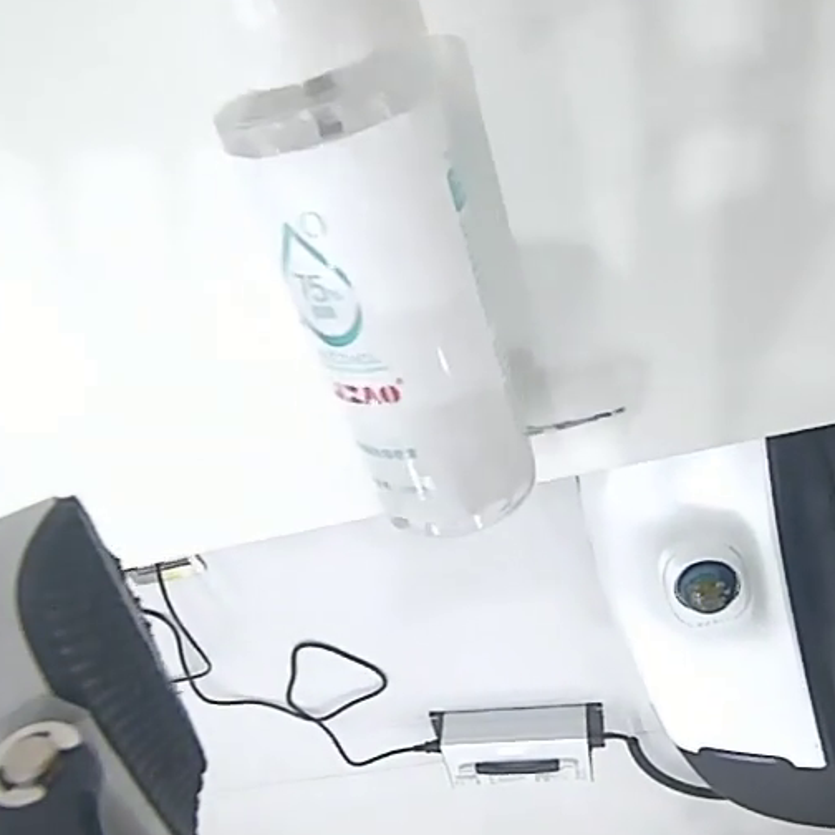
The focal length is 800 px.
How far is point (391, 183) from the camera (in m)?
0.133
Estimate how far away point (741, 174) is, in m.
0.164
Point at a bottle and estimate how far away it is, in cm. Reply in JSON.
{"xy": [340, 138], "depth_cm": 12.7}
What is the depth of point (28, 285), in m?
0.184
